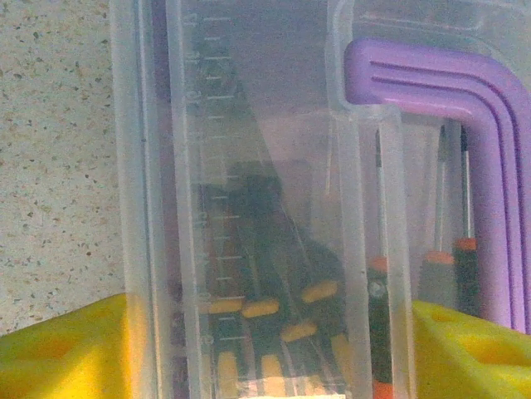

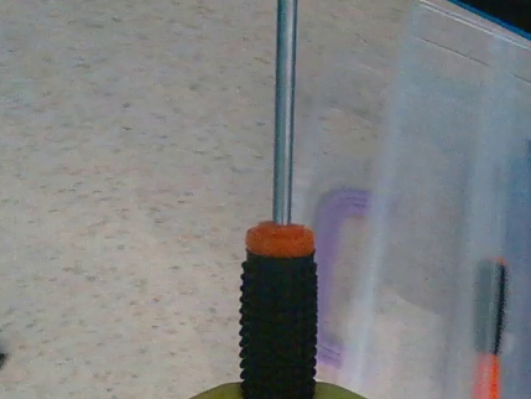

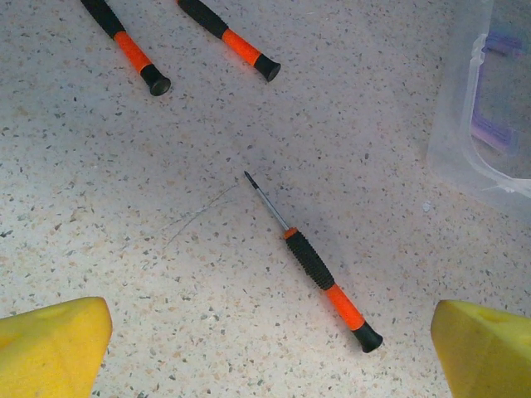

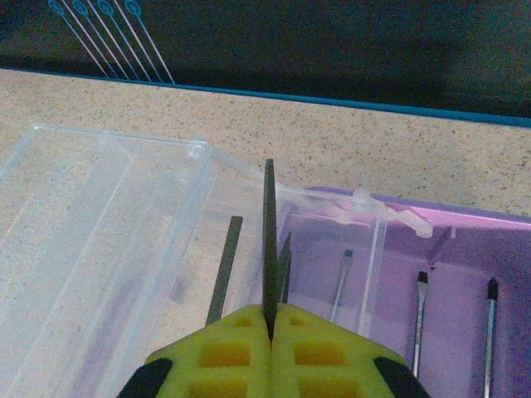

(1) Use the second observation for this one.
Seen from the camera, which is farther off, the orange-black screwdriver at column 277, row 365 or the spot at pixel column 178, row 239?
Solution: the spot at pixel column 178, row 239
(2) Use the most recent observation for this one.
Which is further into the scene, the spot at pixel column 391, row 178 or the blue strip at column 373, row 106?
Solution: the blue strip at column 373, row 106
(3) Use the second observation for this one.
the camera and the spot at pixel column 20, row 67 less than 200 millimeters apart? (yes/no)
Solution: no
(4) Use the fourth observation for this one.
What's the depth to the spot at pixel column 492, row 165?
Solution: roughly 258 millimeters
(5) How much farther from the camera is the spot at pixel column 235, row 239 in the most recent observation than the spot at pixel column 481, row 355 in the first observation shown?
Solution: 128 millimeters
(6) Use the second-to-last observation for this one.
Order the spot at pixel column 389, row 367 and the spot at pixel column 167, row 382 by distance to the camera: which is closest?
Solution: the spot at pixel column 167, row 382
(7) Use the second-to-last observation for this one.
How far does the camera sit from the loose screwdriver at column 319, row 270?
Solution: roughly 212 millimeters
